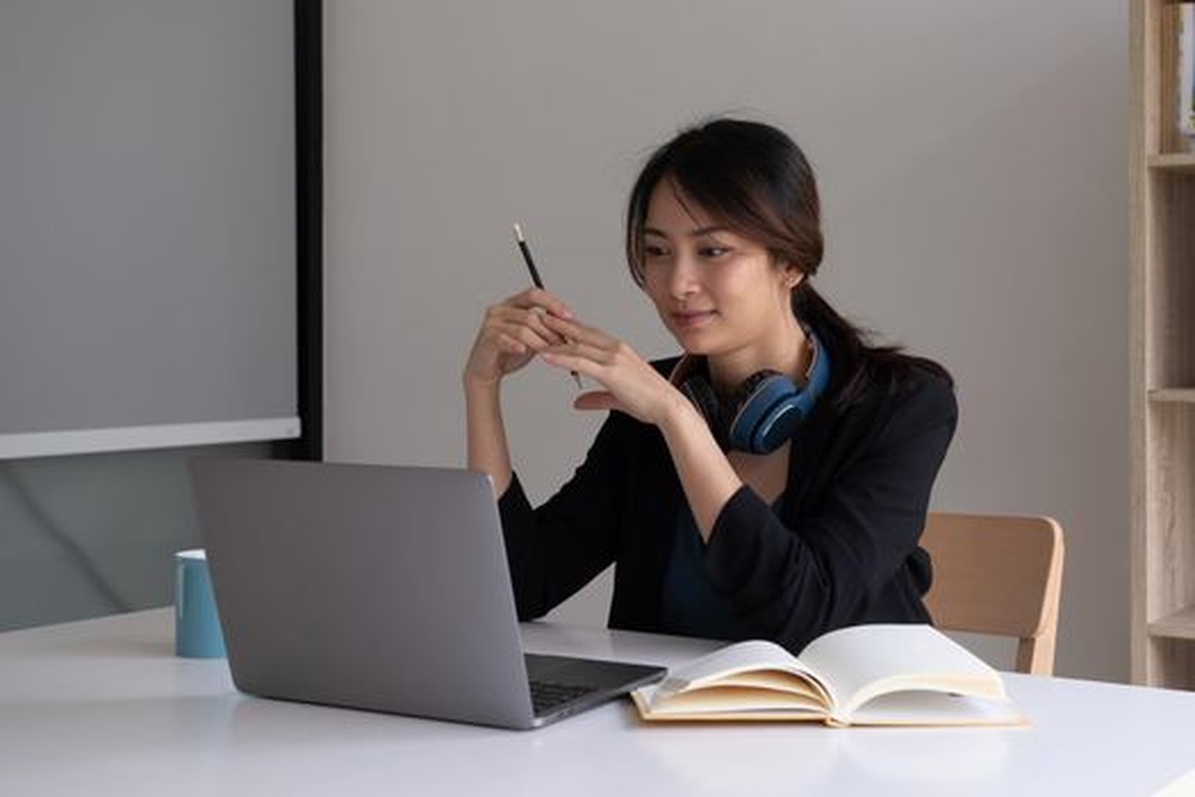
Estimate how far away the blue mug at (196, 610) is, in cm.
250.6
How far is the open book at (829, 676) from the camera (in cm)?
223.2
